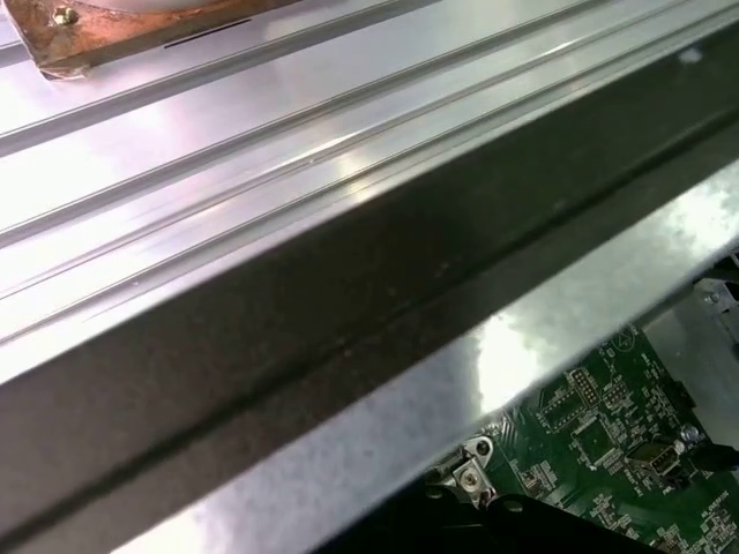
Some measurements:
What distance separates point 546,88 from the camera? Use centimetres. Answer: 24.2 cm.
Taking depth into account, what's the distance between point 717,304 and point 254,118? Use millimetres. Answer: 253 mm.
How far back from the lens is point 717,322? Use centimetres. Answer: 23.7 cm.
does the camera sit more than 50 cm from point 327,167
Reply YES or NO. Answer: NO.
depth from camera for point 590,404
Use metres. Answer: 0.199 m.
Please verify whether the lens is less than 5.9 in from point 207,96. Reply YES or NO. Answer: NO.
